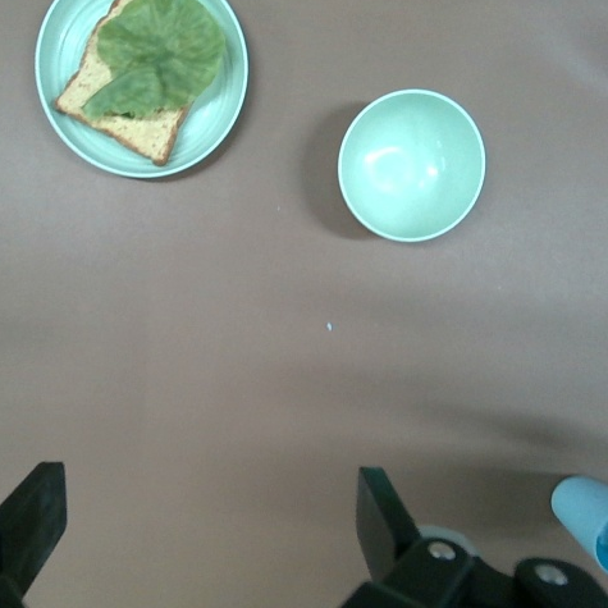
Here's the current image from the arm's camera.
<question>Tell me how wide the light-blue cup at (411,154) is. Report lengths in centimetres. Leave out the unit.</question>
<answer>13.4</answer>
<question>Give me the depth of the light-blue cup at (411,154). Report lengths in centimetres. Leave out the unit.</question>
<answer>48.7</answer>
